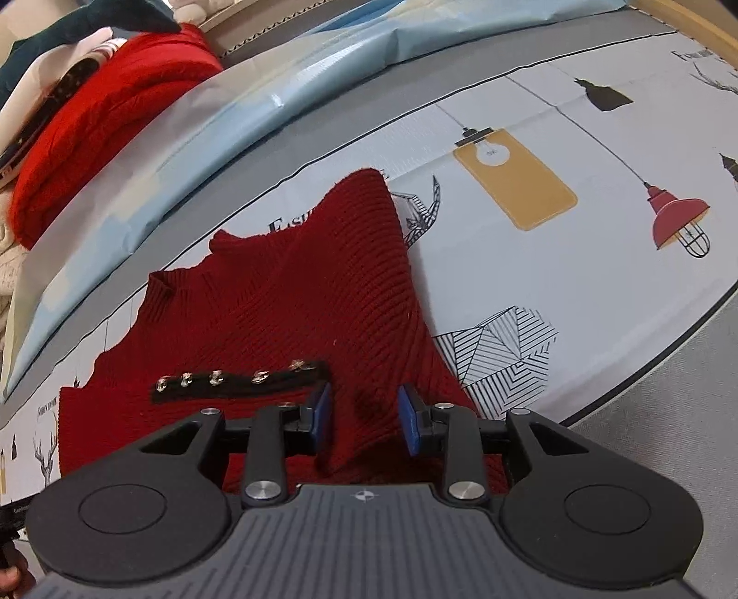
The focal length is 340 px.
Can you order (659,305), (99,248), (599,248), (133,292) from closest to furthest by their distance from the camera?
(659,305)
(599,248)
(133,292)
(99,248)

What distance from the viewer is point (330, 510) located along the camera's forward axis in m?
0.053

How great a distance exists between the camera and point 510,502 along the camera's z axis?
0.169 ft

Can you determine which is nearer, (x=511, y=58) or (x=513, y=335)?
(x=513, y=335)

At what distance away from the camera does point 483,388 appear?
0.644 ft

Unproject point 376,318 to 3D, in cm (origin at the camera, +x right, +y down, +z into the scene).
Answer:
(0.7, 0.5, 20.4)

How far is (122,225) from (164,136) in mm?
173

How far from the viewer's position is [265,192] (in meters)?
0.360

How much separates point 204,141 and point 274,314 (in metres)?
0.380

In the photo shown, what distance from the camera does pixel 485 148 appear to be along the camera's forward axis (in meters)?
0.271

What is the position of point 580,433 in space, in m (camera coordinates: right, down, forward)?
(0.124, 0.072, 0.162)

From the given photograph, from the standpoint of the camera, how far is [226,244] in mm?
301

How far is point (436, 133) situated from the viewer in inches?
11.83

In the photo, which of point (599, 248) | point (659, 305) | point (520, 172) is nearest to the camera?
point (659, 305)

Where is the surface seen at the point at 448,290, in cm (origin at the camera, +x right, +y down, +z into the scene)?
(5.8, -1.3, 23.2)

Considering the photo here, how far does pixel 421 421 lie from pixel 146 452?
76 mm

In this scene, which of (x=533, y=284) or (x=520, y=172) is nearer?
(x=533, y=284)

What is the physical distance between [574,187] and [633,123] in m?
0.127

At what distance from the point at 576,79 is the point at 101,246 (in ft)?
2.478

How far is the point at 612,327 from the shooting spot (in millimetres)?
177

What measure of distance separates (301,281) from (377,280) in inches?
2.47

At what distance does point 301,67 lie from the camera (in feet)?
1.406

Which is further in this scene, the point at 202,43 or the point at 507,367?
the point at 202,43
